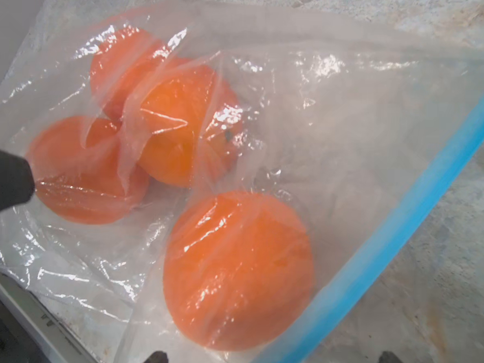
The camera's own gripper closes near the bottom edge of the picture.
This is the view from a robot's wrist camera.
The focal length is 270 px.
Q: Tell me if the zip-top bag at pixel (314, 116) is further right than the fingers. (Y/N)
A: Y
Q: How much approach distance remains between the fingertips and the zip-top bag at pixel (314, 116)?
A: approximately 14.6 centimetres
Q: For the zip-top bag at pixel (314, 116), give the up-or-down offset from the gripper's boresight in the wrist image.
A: up by 5.2 centimetres
